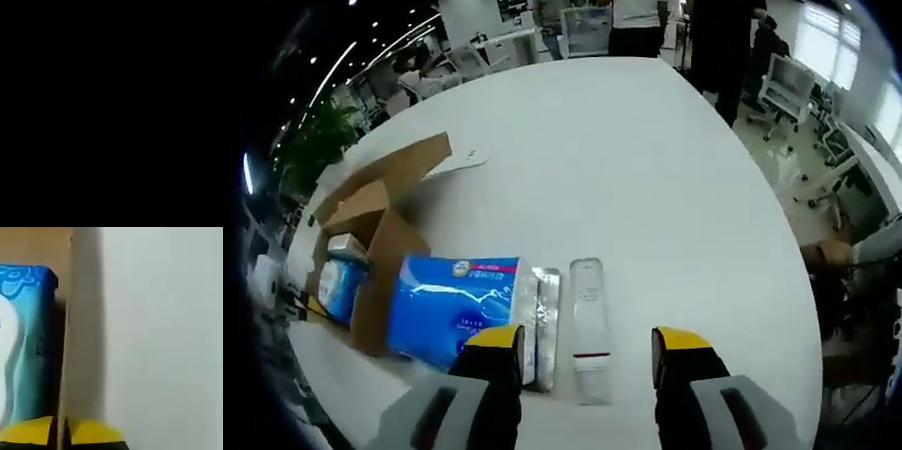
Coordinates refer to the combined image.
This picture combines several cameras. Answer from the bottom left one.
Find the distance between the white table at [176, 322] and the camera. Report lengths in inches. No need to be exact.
8 in
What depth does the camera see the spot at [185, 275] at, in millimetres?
221 mm
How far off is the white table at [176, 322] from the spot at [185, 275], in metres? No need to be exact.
0.05 m
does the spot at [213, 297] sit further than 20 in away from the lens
No
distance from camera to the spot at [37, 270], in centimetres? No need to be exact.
14 cm
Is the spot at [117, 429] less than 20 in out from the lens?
Yes
